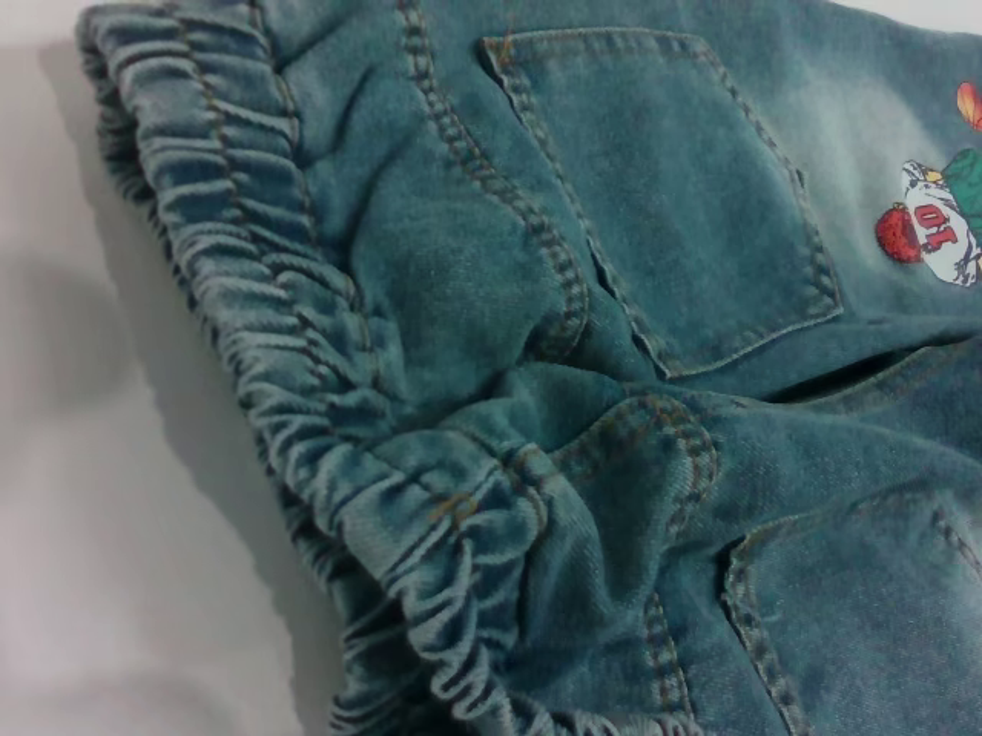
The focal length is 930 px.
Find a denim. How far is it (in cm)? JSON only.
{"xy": [611, 414], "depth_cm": 21.9}
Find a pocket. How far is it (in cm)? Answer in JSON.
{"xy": [686, 198], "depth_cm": 29.4}
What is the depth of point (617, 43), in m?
0.301
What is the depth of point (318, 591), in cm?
20.1
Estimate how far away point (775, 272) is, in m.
0.303
